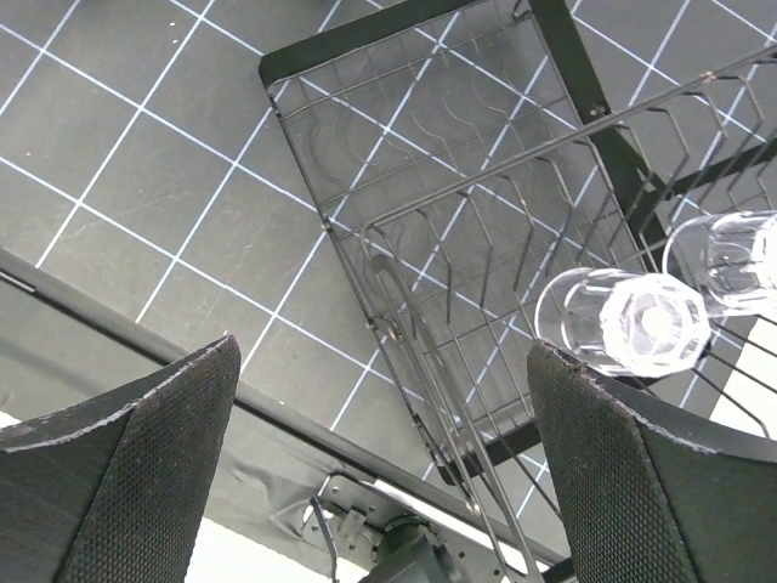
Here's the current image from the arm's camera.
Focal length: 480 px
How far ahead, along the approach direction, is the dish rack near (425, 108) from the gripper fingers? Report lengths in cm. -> roughly 37.2 centimeters
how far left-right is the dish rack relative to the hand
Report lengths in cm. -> 3.7 centimeters to the right
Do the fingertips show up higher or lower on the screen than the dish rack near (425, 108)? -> lower
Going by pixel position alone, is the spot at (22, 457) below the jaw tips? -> yes
